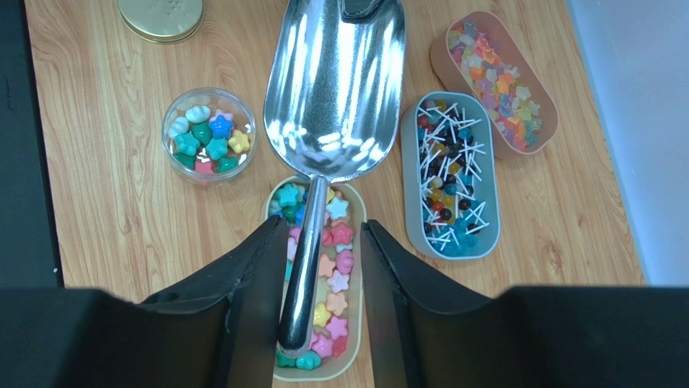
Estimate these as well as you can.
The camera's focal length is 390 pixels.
How far back from the shiny metal scoop seen at (333, 78) is the grey tray seen at (448, 172) along the optical axis?
about 308mm
Estimate how far from the lens the tan tray seen at (329, 266) is.
about 398mm
Which has the larger distance to the camera, the spot at pixel (296, 136) or the spot at pixel (265, 49)?
the spot at pixel (265, 49)
Is the spot at pixel (515, 179) less than 260mm from the camera?
no
Pick the nearer of the spot at pixel (648, 191) and the spot at pixel (25, 55).
the spot at pixel (25, 55)
What distance is there between the tan tray seen at (329, 266) and the spot at pixel (265, 49)?
about 250mm
Let me know whether the spot at pixel (515, 178) is farther from the camera than 300mm.
yes
please estimate depth for the spot at pixel (222, 286)
about 82mm
